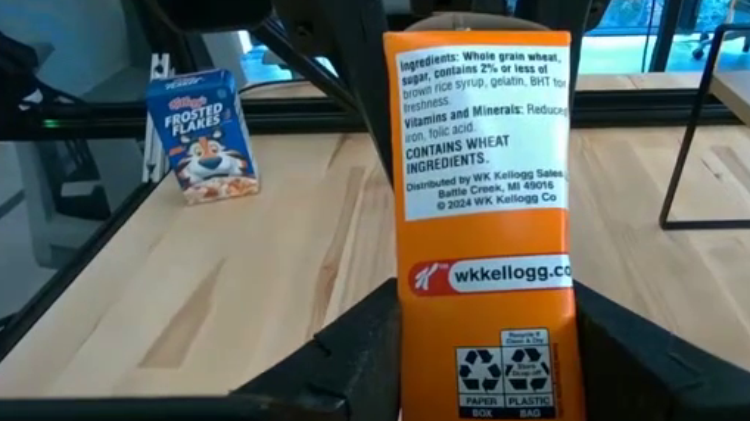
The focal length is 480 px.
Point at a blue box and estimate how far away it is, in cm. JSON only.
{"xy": [195, 108], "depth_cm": 44.3}
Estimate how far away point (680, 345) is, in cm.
7.1
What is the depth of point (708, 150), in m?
0.552
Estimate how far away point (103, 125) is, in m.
0.629
